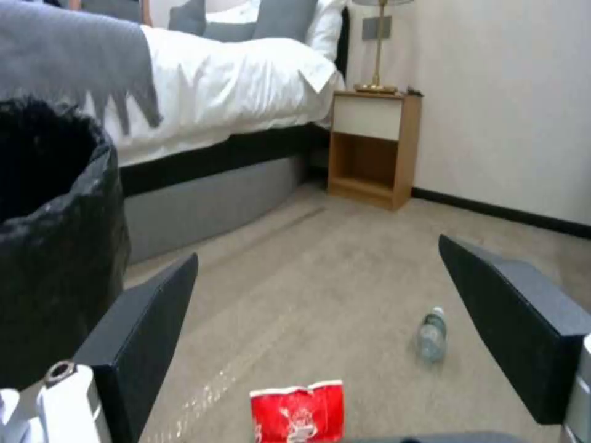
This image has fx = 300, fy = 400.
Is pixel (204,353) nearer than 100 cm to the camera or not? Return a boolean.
True

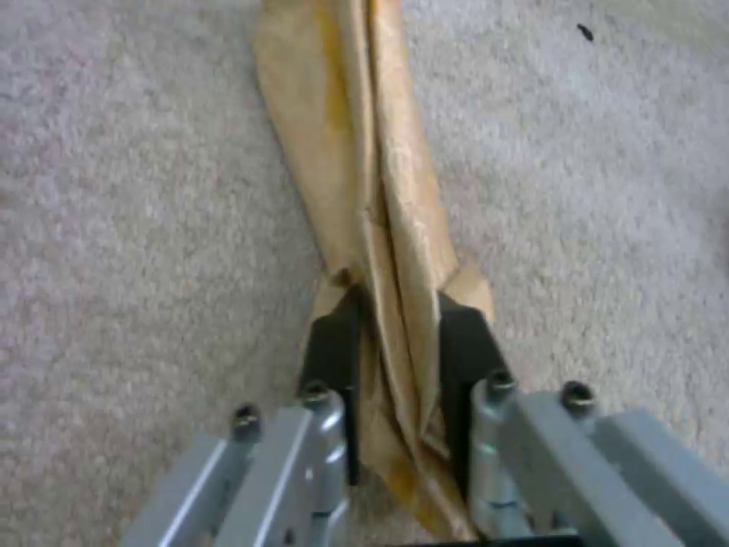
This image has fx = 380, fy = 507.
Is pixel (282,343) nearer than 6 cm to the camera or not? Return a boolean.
False

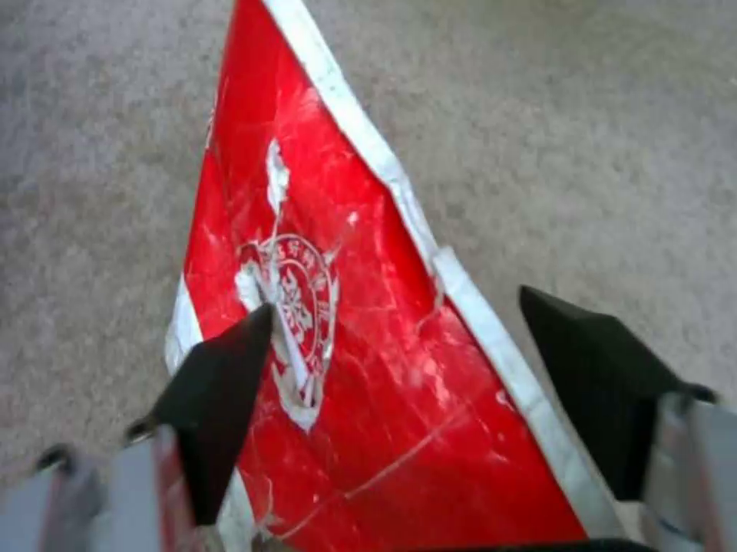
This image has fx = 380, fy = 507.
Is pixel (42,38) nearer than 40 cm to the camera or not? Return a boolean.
True

